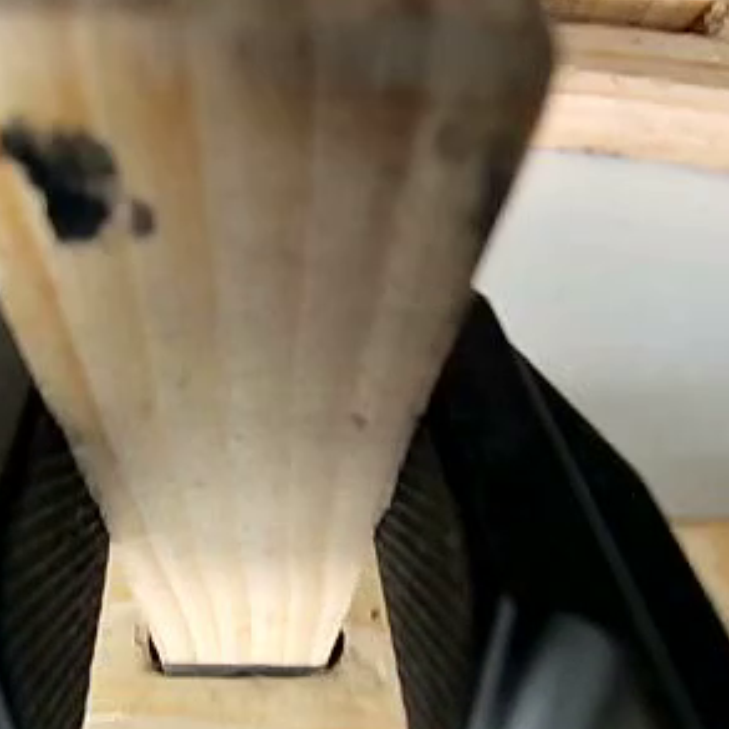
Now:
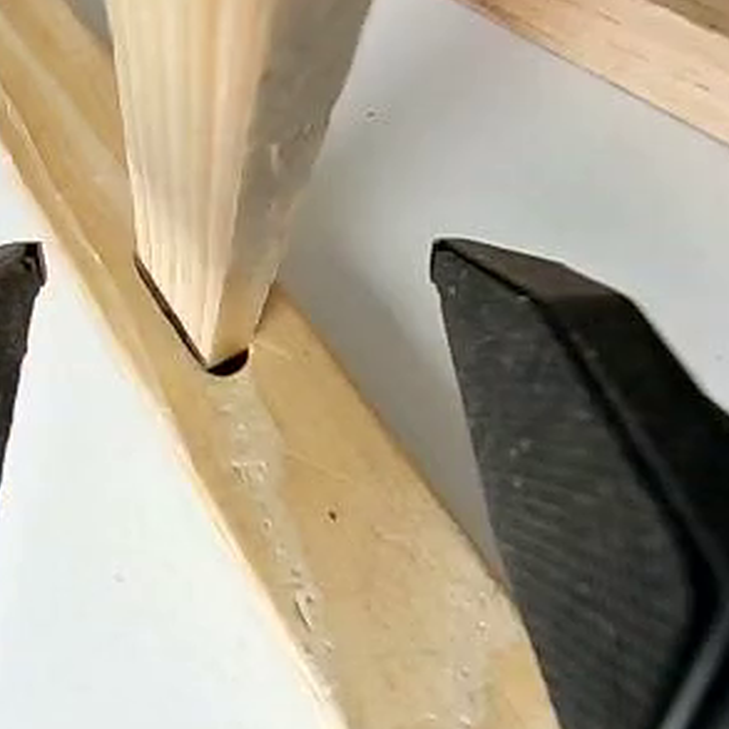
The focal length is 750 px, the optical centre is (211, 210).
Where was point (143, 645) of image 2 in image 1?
out of view
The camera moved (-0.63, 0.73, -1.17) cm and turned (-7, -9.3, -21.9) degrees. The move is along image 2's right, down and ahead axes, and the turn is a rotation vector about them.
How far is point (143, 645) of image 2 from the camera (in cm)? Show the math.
In image 1: out of view, so can't triangulate
Depth by eye: about 13.3 cm
